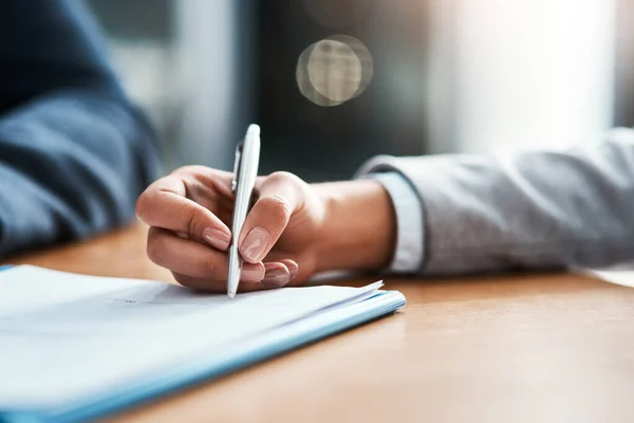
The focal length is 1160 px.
Input: What's the distance to the white shirt cuff from the camera position? Round it. Reply in plain English.
Output: The z-distance from the camera to the white shirt cuff is 98 centimeters.
Input: What's the distance to the silver pen from the camera position? Round it. Reply in plain English.
Output: The z-distance from the camera to the silver pen is 83 centimeters.
Input: What's the distance to the pen clip from the camera position? Round it. Reply in plain English.
Output: The z-distance from the camera to the pen clip is 89 centimeters.
Input: Distance from the pen clip at 237,166 to the silver pen at 242,197? Round it. Reply in plain English.
Output: Measured point to point, the silver pen at 242,197 and the pen clip at 237,166 are 6 centimeters apart.
Input: Longest side of the pen clip — how long? Round it. Reply in plain English.
Output: Along its longest axis, the pen clip measures 4 centimeters.
Input: How long is the silver pen in actual size? Round it. Reply in plain English.
Output: At full length, the silver pen measures close to 13 centimeters.
